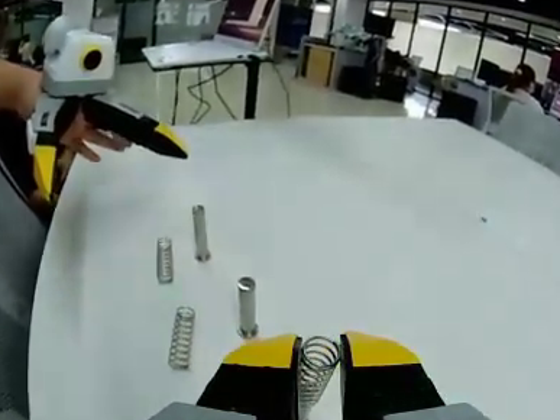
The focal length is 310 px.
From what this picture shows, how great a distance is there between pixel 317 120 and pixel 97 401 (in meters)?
0.73

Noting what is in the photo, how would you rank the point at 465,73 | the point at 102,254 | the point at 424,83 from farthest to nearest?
1. the point at 424,83
2. the point at 465,73
3. the point at 102,254

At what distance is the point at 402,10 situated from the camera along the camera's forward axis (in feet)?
16.11

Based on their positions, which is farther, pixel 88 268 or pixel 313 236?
pixel 313 236

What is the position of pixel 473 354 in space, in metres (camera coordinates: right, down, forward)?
(0.168, 0.130, 0.209)

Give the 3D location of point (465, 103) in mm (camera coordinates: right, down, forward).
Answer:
(2819, -1650, 3892)

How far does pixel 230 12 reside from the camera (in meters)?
0.78

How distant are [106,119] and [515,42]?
627.5 cm

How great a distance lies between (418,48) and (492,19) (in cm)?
170.6

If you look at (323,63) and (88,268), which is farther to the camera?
(323,63)

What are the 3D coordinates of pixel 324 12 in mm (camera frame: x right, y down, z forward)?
(821, -4007, 5243)

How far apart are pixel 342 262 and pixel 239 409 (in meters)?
0.26

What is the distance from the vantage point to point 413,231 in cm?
37.0

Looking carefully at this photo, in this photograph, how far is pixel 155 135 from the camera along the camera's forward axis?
0.977 feet

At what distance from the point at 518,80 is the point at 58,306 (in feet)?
8.85

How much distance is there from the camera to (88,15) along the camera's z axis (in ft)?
13.14

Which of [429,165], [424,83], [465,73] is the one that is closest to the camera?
[429,165]

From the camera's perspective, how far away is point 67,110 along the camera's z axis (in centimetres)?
25.7

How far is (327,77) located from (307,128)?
4.94 metres

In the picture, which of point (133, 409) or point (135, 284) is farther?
point (135, 284)

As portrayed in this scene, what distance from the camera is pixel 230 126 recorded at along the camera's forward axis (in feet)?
2.16

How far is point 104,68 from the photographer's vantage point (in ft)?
0.81

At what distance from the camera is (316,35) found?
5.44 m
